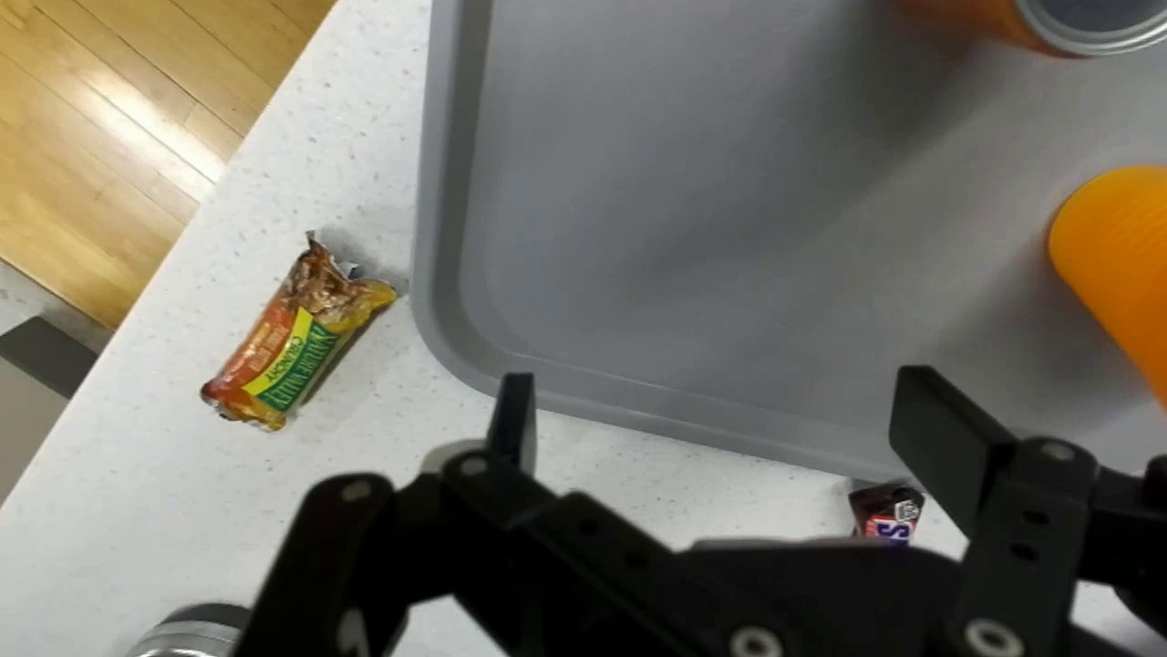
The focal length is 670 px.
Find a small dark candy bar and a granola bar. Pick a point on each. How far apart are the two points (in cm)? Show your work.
Small dark candy bar: at (885, 514), depth ≈ 33.7 cm
Granola bar: at (288, 341), depth ≈ 32.2 cm
Difference in the image plane ≈ 30.8 cm
Depth difference = 33.7 - 32.2 = 1.5 cm
Straight-line distance = √(difference in the image plane² + depth difference²) = √(30.8² + 1.5²) = 30.8 cm
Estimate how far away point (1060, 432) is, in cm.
34.2
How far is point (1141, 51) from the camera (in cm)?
25.4
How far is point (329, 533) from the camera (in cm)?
9.5
